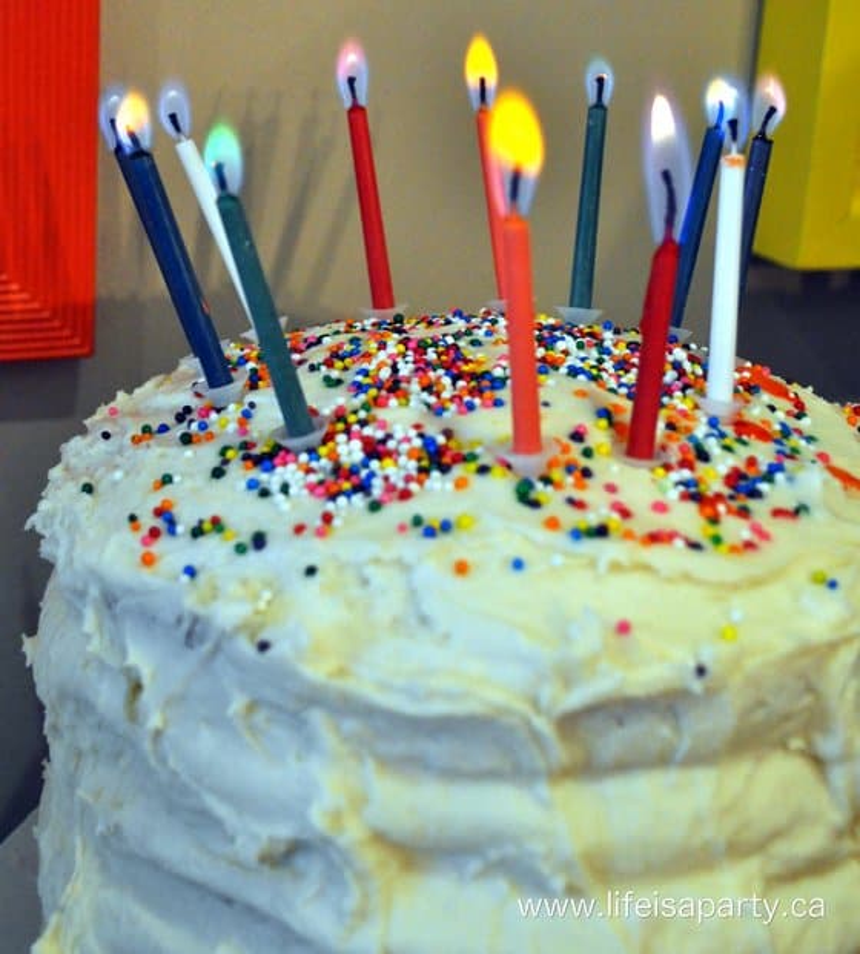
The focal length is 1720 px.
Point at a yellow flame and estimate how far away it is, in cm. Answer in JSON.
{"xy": [516, 134], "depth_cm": 32.7}
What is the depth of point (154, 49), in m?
0.493
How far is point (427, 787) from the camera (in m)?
0.333
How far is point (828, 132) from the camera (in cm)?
51.9
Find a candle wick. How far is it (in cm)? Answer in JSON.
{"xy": [670, 203], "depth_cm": 34.8}
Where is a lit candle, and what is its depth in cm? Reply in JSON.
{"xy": [518, 254], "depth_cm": 33.5}
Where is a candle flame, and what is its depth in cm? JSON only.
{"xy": [665, 160], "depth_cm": 36.0}
